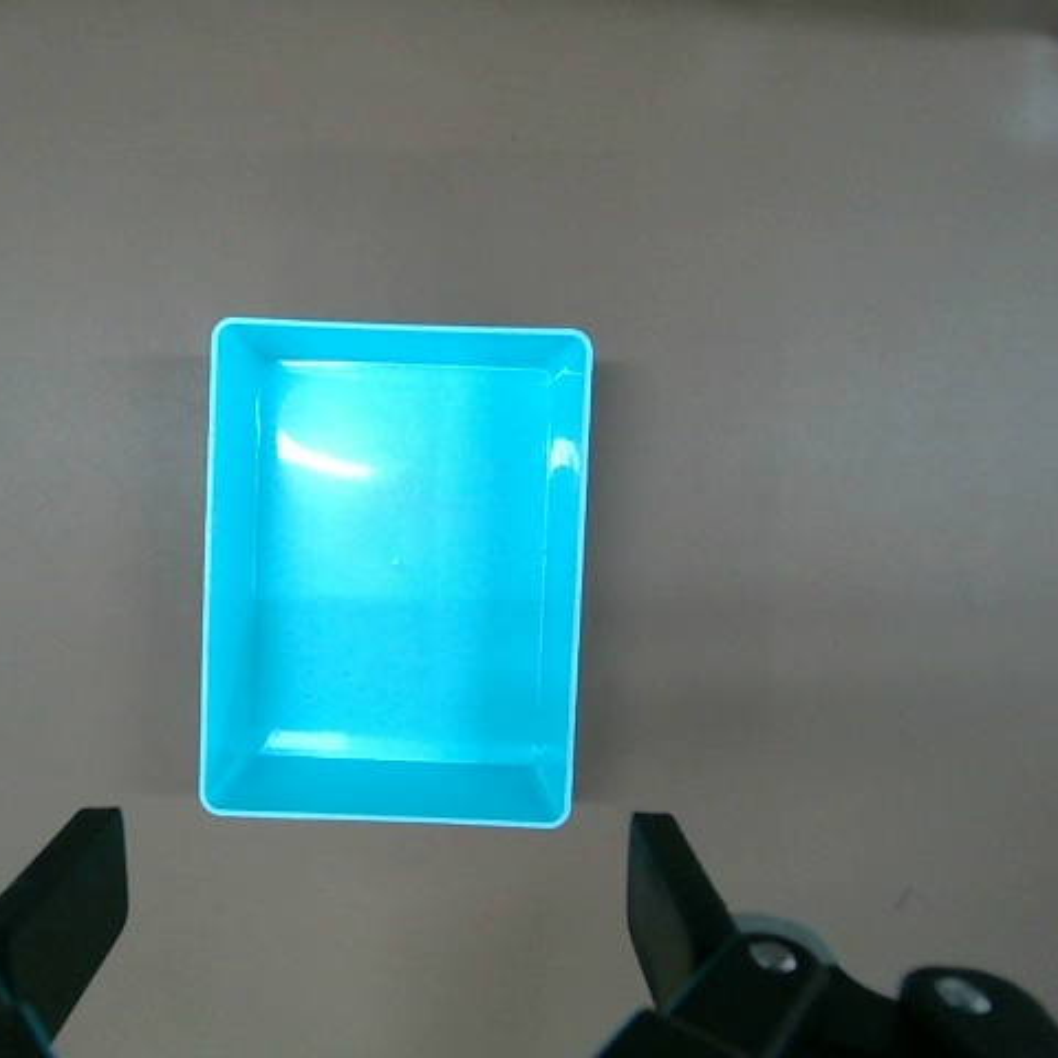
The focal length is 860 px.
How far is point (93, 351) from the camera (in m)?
0.638
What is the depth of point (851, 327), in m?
0.638
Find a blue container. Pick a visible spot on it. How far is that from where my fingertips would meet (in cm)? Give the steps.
Where the fingertips would meet: at (376, 861), depth ~ 16.4 cm
Blue container: at (391, 574), depth ~ 64.6 cm
Forward = object depth - fingertip depth = 64.6 - 16.4 = 48.2 cm
Right of the fingertips ~ -1.9 cm
Down from the fingertips ~ -3.5 cm
Distance = sqrt(forward**2 + right**2 + down**2) = sqrt(48.2**2 + (-1.9)**2 + (-3.5)**2) = 48.4 cm
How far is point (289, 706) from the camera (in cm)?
65.1
